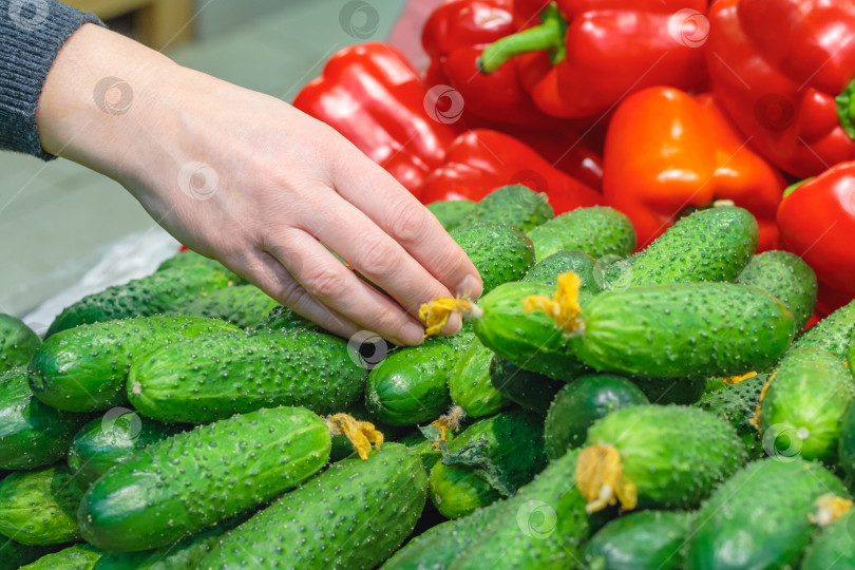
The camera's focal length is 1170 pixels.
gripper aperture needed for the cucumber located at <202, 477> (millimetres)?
It's about 34 mm across.
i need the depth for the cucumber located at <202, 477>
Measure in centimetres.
It's roughly 43.0 cm from the lens.
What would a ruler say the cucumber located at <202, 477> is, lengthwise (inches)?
Probably 3.9 in.
